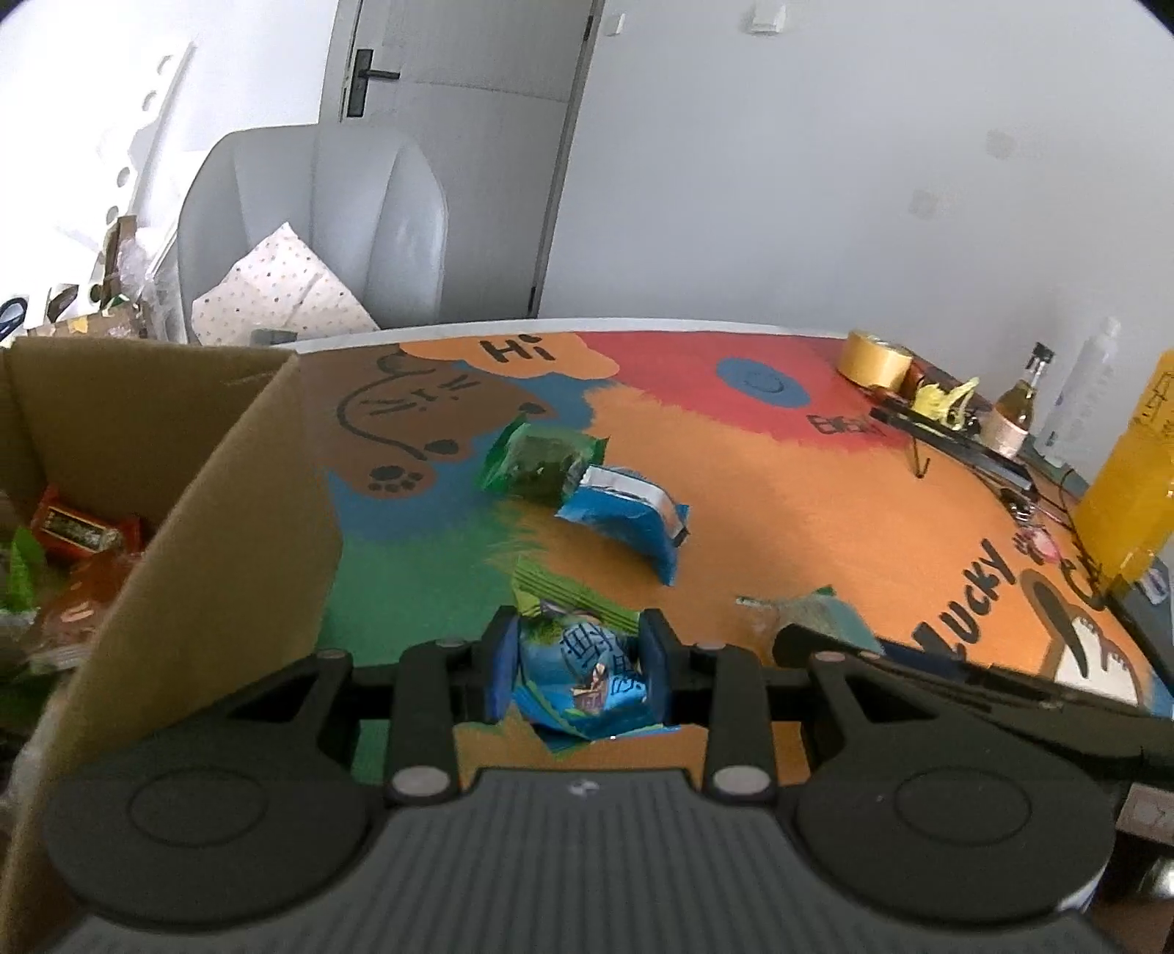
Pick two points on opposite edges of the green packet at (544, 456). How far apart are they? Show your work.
Real span: about 3.9 cm
Opposite edges: (532, 500), (553, 425)
Span in pixels = sqrt((553 - 532)^2 + (500 - 425)^2) = 78 px
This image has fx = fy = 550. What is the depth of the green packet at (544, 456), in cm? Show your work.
Distance from the camera = focal length * real span / span in pixels = 550 * 3.9 / 78 = 27.5 cm
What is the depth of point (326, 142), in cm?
74.1
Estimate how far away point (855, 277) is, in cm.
91.9
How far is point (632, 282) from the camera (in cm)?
153.5
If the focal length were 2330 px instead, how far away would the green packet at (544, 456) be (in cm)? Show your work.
Distance from the camera = focal length * real span / span in pixels = 2330 * 3.9 / 78 = 116.5 cm
